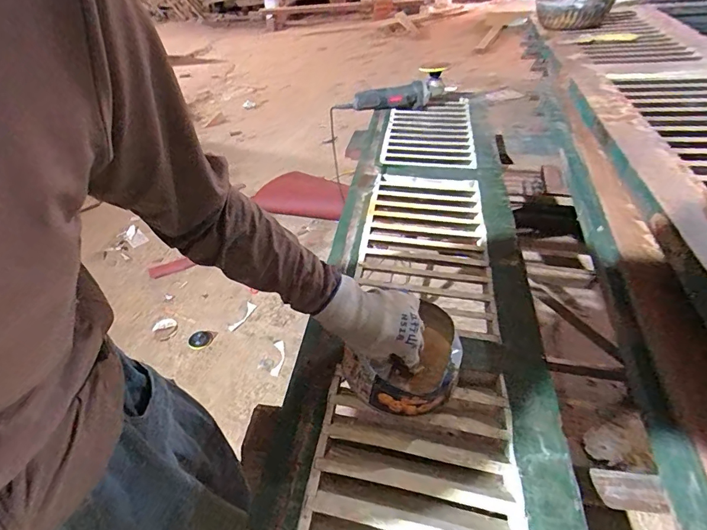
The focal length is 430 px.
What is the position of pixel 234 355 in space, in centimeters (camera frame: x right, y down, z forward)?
(-43.3, 32.8, 151.1)

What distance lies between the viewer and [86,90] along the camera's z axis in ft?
0.67

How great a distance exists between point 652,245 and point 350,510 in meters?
0.62

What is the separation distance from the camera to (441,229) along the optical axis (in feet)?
2.83

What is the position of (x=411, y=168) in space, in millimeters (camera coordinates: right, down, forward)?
(134, -230, 1046)

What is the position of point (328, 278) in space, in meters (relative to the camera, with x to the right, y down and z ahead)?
(-0.028, 0.015, 0.461)

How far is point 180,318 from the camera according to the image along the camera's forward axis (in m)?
1.64

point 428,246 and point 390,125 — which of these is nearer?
point 428,246

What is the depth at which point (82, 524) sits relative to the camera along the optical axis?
368 mm

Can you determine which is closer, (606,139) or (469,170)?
(606,139)

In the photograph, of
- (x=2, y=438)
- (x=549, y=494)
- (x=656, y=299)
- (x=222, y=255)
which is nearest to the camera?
(x=2, y=438)

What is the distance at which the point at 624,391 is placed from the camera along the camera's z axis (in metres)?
1.35

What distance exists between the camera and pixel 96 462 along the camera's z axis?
14.29 inches

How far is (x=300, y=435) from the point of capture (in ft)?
1.66

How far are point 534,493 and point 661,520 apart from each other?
184 mm

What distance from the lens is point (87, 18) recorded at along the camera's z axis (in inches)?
7.45

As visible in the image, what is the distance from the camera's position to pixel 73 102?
0.649ft

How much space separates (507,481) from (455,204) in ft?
1.82

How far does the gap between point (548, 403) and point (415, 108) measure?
974mm

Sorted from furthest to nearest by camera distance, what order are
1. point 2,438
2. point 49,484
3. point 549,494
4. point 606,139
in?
point 606,139
point 549,494
point 49,484
point 2,438

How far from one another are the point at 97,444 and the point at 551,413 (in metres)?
0.50

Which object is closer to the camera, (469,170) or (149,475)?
(149,475)

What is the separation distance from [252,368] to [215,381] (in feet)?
0.45
